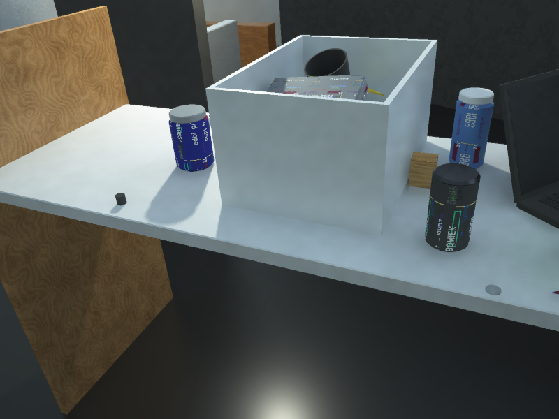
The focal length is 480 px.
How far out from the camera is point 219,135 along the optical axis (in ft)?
2.70

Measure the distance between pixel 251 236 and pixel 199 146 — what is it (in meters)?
0.28

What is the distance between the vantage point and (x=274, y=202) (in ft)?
2.77

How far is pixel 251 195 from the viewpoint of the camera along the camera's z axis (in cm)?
85.8

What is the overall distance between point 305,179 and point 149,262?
3.408ft

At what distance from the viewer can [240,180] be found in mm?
852

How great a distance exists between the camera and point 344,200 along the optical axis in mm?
780

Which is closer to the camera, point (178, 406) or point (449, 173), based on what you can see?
point (449, 173)

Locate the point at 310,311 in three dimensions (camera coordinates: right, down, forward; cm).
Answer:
(11.2, 36.8, 173.9)

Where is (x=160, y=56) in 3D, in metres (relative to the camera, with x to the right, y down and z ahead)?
(-0.467, -0.601, 1.894)

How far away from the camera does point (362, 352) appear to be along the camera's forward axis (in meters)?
1.57

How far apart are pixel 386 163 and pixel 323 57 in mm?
355

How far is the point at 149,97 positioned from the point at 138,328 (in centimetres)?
94.8

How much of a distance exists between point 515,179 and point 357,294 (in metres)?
1.06

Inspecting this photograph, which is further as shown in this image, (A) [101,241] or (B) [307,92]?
(A) [101,241]

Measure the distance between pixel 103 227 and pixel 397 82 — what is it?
0.93 metres

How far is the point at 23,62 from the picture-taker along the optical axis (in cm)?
111.0

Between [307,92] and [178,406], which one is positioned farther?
[178,406]

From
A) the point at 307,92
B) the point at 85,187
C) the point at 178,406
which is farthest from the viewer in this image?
the point at 178,406

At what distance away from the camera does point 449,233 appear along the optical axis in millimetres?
715

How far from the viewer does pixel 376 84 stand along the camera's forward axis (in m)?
1.06

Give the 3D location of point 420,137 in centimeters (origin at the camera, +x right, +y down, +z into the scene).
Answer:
(28.9, -14.8, 99.0)

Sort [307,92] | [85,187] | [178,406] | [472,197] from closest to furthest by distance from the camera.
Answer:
[472,197] < [307,92] < [85,187] < [178,406]
